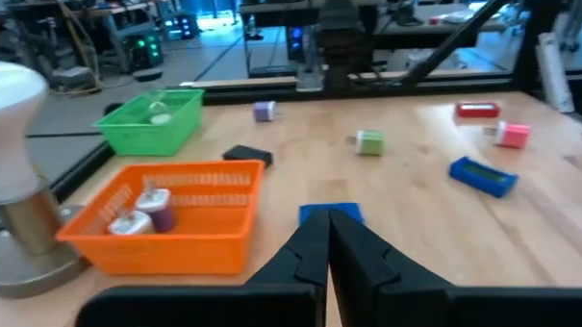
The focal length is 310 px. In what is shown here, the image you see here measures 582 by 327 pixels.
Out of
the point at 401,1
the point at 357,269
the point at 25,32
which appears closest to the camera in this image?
the point at 357,269

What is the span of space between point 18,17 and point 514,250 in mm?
4655

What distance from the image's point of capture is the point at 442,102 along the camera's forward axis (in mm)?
573

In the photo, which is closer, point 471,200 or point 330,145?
point 471,200

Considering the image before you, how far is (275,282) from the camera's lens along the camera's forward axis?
0.194 ft

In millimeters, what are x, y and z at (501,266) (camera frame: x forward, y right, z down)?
(257, 178, 87)

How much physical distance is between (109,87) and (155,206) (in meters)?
3.958

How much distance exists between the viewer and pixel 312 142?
0.472 m

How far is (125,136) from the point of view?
1.474 ft

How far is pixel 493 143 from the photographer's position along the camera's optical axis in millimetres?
432

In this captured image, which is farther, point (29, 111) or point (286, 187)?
point (286, 187)

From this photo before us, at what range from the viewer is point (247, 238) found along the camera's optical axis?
248mm

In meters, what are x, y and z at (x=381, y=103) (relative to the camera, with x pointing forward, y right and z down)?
(0.589, 0.172, -0.114)

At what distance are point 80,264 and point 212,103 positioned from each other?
42.1 centimetres

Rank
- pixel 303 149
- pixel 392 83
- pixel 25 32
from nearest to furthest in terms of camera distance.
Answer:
pixel 303 149
pixel 392 83
pixel 25 32

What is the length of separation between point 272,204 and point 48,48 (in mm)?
4425

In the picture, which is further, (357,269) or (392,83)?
(392,83)

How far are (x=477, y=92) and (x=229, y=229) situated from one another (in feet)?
1.827

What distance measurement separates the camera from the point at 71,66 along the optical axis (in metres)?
3.791

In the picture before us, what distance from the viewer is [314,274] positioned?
0.204 ft

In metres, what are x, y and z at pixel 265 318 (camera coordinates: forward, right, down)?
(0.036, -0.003, 0.018)

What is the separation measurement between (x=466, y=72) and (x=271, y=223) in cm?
57.5

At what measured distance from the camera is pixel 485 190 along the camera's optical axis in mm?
340
